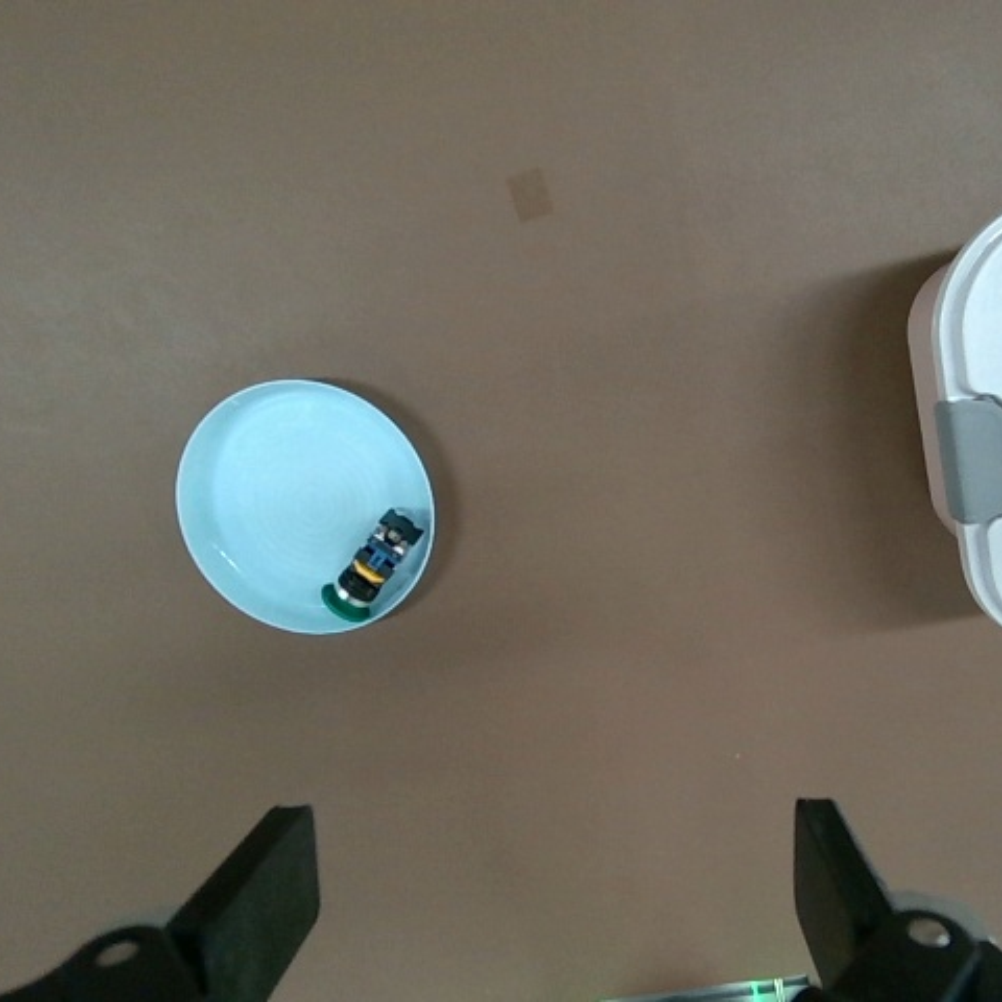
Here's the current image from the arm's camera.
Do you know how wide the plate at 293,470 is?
~18.5 cm

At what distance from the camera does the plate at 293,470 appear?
~58.1 cm

